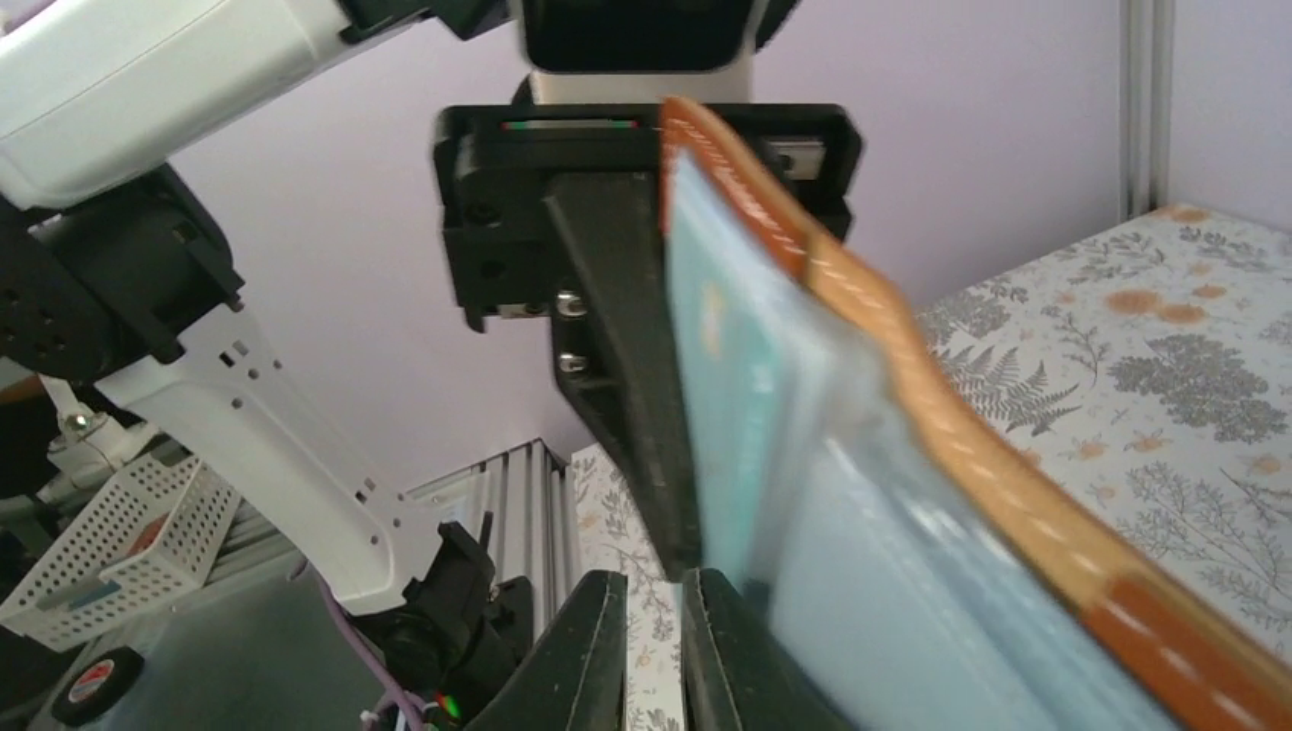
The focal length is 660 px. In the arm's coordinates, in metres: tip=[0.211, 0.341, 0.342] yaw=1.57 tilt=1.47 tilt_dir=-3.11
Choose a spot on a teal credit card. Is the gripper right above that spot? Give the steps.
Teal credit card: pixel (716, 383)
Where the gripper would land: below the picture
Offset right in the picture ~ 0.016 m
Offset up in the picture ~ 0.021 m
Picture right, in the arm's axes = (cos(yaw), sin(yaw)) = (cos(1.57), sin(1.57)) = (0.001, 1.000)
Picture up, in the arm's axes = (-sin(yaw), cos(yaw)) = (-1.000, 0.001)
Move = offset right * picture right + offset up * picture up = 0.016 * (0.001, 1.000) + 0.021 * (-1.000, 0.001) = (-0.021, 0.016) m
Goal = tip + move = (0.211, 0.341) + (-0.021, 0.016) = (0.190, 0.357) m
Distance to move = sqrt((-0.021)**2 + 0.016**2) = 0.026 m
Lined up (within 0.02 m)? 0.026 >= 0.02, so no
